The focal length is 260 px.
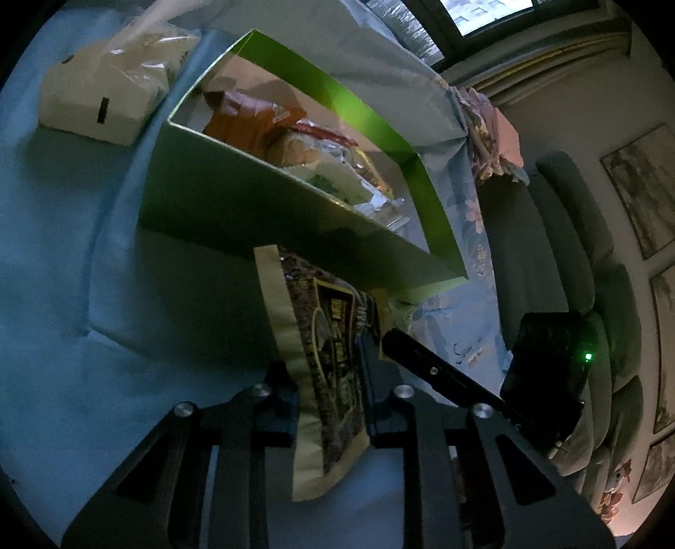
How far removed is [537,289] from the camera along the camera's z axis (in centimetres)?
72.6

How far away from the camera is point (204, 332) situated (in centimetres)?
11.7

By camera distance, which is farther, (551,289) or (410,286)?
(551,289)

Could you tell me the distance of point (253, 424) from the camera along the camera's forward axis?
6.2 cm

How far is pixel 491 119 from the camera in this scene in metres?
0.61

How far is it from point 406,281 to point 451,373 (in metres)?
0.10

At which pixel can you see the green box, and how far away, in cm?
(236, 212), 11.4 cm

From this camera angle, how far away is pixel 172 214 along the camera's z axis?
0.11 m

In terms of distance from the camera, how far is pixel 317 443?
0.07 metres

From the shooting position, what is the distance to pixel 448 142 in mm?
642

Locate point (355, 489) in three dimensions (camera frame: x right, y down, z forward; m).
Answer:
(0.011, 0.143, 0.130)

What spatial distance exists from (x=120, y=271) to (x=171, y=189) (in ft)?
0.16

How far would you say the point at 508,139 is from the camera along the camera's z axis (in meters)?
0.66

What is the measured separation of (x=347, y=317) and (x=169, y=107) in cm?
19.6

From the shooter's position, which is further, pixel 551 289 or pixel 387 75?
pixel 551 289

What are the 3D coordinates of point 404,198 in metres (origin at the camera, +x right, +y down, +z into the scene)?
(0.085, -0.101, 0.319)

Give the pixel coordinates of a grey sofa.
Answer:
[565, 262]

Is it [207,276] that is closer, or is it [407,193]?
[207,276]

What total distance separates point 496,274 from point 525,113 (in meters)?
0.99
